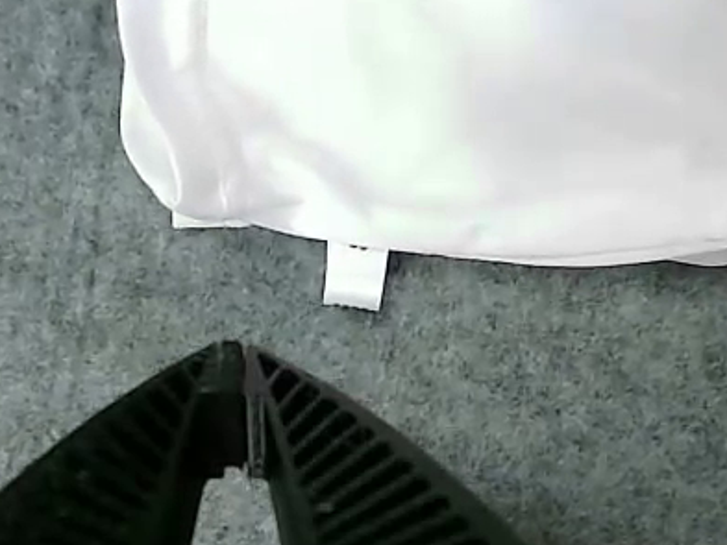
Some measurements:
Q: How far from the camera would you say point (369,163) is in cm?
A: 20.4 centimeters
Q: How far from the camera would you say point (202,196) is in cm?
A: 20.6 centimeters
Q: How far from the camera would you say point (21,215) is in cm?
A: 20.5 centimeters
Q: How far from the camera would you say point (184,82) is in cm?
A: 19.3 centimeters
